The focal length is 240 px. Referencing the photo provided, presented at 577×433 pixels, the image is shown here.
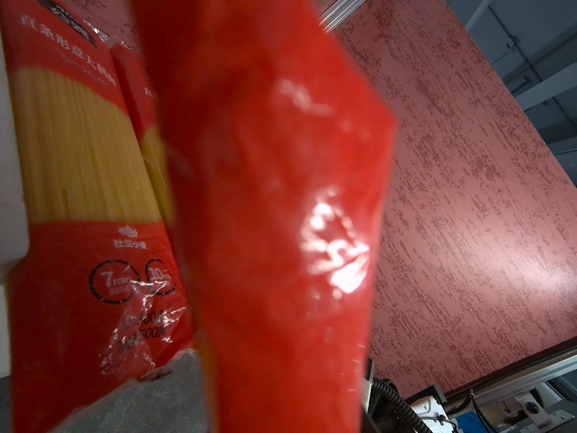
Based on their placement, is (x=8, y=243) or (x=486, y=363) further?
(x=486, y=363)

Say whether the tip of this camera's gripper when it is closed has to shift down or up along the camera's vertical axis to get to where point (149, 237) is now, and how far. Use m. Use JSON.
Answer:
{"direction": "up", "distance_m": 0.038}

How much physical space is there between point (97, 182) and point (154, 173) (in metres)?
0.065

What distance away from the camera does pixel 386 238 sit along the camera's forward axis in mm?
693

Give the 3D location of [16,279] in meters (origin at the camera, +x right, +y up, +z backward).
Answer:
(-0.110, -0.024, -0.099)

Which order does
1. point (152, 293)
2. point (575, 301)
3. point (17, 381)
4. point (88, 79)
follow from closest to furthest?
point (17, 381) < point (152, 293) < point (88, 79) < point (575, 301)

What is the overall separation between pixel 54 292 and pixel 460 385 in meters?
0.918

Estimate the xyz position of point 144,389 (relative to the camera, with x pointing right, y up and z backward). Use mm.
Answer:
(-42, -48, -72)

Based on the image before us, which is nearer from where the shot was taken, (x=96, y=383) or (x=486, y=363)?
(x=96, y=383)

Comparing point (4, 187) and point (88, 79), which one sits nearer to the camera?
point (4, 187)

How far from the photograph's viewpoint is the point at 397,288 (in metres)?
0.697

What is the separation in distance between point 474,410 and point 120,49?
972 mm

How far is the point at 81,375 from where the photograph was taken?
0.315ft

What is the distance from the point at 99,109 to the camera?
174mm

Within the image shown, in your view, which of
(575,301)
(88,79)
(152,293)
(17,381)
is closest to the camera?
(17,381)

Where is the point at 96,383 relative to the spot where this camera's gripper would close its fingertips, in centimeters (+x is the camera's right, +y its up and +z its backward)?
(-7.8, -1.2, -0.2)

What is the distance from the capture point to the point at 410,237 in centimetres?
67.7

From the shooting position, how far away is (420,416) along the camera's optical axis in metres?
0.066

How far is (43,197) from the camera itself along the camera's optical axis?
0.374ft

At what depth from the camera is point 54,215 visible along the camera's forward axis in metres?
0.113

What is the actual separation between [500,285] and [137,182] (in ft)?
2.734

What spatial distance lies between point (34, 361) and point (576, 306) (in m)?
0.973

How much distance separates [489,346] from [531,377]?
0.096 m

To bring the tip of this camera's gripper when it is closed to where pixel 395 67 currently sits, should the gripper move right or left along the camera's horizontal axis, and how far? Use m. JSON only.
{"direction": "right", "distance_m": 0.289}

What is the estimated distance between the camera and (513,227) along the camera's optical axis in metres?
0.614

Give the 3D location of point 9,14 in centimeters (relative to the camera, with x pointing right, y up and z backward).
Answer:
(-17.4, 11.8, -15.3)

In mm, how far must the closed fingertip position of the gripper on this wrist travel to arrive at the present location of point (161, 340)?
79
